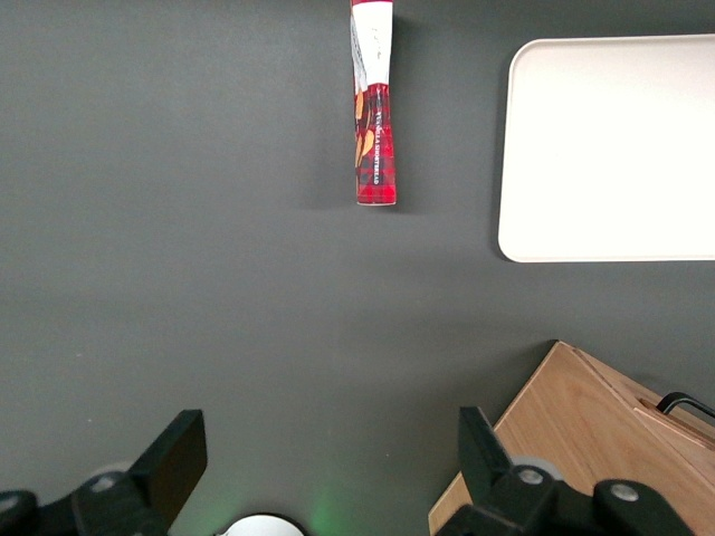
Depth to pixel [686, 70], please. Close to 50.8 cm.
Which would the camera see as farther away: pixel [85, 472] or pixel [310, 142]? Pixel [85, 472] is deeper.
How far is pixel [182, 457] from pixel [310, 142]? I get 47.1 cm.
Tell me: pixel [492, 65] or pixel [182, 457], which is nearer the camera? Pixel [182, 457].
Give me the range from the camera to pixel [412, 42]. The camera is 51.1 cm from pixel [412, 42].
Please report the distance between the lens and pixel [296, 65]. 52.1 cm.
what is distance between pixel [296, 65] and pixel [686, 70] Approximately 46.1 cm.
